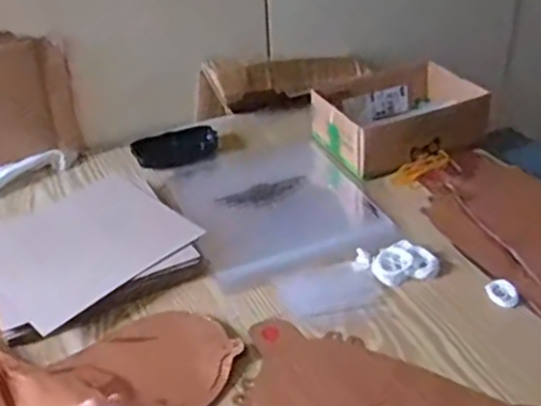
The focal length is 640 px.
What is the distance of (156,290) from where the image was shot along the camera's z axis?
2.067 ft

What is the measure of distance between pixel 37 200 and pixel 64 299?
0.208 metres

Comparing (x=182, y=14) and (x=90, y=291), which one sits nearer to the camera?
(x=90, y=291)

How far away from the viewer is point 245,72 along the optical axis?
88.1cm

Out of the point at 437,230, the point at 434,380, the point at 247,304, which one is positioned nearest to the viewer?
the point at 434,380

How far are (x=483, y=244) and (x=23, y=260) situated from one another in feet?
1.563

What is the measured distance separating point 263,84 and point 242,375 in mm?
461

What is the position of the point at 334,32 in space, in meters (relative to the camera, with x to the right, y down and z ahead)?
(0.094, -0.252, 0.936)

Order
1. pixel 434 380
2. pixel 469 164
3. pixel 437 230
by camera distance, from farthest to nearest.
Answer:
pixel 469 164 → pixel 437 230 → pixel 434 380

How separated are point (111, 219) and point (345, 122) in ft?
0.971

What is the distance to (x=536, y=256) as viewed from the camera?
0.662 meters

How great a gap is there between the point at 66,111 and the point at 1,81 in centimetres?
9.3

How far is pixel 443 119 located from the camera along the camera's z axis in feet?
2.556

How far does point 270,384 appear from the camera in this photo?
54.8 cm

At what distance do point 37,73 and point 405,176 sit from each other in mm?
474

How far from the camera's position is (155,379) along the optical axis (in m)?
0.537

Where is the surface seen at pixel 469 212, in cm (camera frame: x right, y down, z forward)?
(21.7, 0.9, 72.5)

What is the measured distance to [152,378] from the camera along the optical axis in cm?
53.7

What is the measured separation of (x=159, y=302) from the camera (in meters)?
0.620

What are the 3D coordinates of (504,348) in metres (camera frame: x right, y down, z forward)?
(0.198, 0.122, 0.573)

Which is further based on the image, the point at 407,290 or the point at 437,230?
the point at 437,230

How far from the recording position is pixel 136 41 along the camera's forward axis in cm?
85.0

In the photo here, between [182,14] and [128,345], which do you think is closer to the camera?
[128,345]
